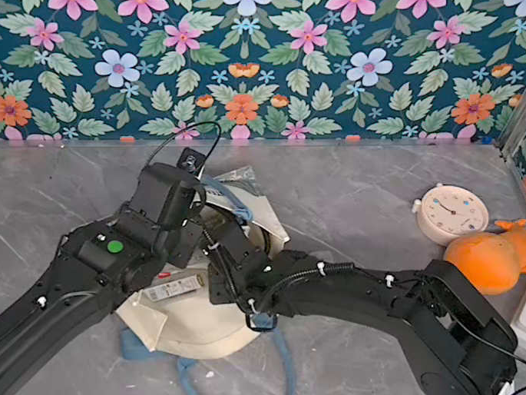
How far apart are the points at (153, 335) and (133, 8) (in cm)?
58.1
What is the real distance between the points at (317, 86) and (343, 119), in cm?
11.0
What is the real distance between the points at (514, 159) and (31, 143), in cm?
108.1
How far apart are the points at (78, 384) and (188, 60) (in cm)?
63.1
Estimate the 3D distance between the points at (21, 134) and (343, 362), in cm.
83.6
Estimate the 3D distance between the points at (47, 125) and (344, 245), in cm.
68.3
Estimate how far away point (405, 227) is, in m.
1.094
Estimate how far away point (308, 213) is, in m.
1.117
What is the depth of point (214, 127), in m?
1.243
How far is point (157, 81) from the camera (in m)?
1.155
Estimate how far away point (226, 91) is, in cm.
117.1
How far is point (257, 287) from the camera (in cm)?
73.1
